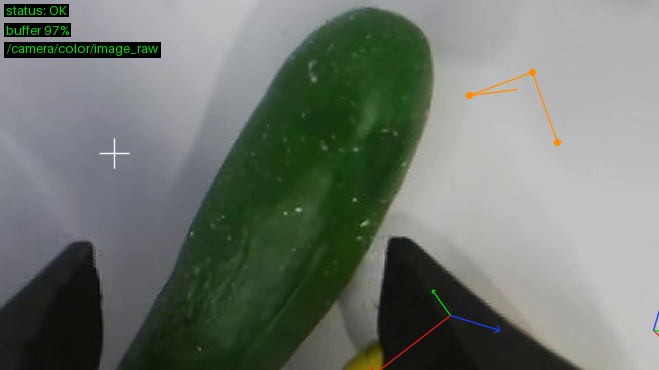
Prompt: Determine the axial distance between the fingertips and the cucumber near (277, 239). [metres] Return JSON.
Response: {"value_m": 0.025}

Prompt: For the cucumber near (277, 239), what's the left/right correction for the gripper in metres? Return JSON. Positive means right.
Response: {"right_m": 0.010}

